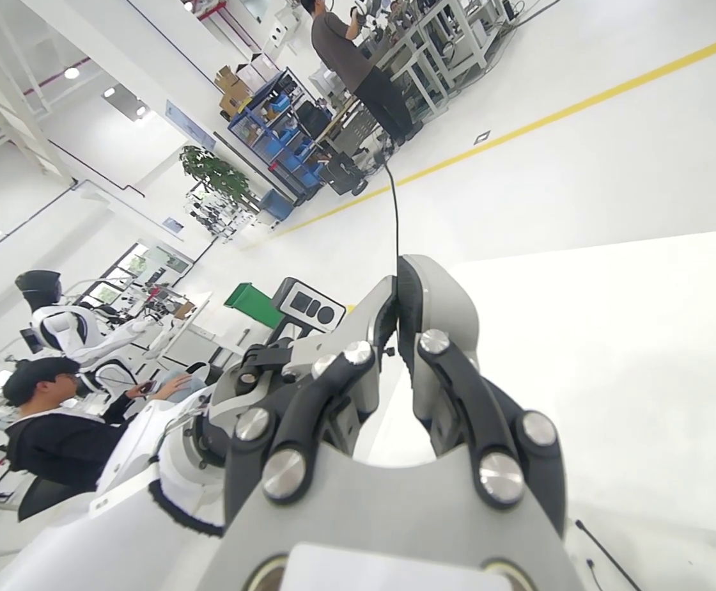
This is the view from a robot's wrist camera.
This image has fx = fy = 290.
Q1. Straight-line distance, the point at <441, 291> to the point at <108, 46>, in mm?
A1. 5867 millimeters.

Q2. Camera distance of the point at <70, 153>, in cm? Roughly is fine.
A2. 565 centimeters.

